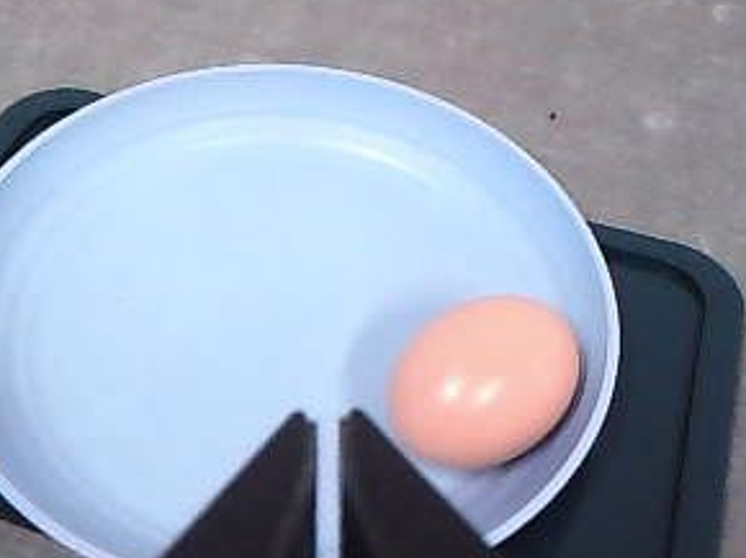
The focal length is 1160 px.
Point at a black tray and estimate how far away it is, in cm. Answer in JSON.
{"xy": [623, 549], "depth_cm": 31.7}
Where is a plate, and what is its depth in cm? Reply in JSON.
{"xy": [212, 258], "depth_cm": 38.0}
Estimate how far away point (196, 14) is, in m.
0.492
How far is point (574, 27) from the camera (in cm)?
49.4
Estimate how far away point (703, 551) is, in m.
0.313
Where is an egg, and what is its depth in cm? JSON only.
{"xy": [487, 376], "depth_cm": 31.0}
